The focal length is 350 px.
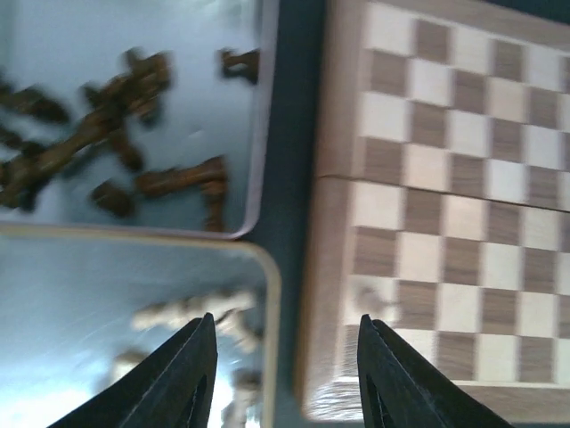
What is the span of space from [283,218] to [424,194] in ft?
0.30

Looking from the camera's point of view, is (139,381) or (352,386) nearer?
(139,381)

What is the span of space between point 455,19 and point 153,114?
0.709 feet

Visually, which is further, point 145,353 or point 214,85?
point 214,85

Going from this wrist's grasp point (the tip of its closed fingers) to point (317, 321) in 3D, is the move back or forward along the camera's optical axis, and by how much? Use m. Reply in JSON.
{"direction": "forward", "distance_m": 0.108}

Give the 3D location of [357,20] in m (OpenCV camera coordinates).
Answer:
(0.047, -0.127, 0.227)

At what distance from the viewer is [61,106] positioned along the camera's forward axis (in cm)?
19.8

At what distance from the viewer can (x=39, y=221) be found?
0.656 feet

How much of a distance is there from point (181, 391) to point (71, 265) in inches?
6.65

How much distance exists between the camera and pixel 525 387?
0.749 ft

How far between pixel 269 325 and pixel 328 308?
4.4 centimetres

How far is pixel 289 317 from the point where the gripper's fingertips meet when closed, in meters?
0.13

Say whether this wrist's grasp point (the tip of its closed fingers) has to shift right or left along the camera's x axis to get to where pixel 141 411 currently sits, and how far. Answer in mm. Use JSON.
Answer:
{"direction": "left", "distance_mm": 22}

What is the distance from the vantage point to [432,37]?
0.24 meters

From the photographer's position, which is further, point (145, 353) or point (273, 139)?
point (273, 139)

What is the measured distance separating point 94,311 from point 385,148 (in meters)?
0.20

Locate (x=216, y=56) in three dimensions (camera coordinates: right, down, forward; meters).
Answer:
(-0.046, -0.105, 0.229)

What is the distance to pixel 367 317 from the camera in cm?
9.2

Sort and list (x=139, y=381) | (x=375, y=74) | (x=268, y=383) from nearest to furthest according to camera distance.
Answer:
1. (x=139, y=381)
2. (x=268, y=383)
3. (x=375, y=74)

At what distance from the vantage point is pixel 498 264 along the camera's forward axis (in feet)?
0.76

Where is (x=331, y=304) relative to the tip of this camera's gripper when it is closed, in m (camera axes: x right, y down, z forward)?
(0.026, 0.019, 0.111)

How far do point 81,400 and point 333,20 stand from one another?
28.1cm

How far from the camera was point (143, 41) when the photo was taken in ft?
0.72

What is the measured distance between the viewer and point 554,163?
247mm

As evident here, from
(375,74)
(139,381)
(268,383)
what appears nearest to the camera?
(139,381)

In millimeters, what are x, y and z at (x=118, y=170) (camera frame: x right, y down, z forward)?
(-102, -27, 211)

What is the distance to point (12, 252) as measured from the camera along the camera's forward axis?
19.6cm
